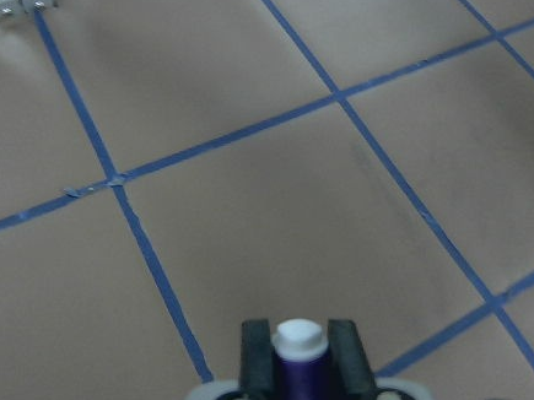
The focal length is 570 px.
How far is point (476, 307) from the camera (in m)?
0.481
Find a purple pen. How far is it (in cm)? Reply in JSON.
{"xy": [301, 339], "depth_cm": 14.3}
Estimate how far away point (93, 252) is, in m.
0.453
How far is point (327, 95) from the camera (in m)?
0.582
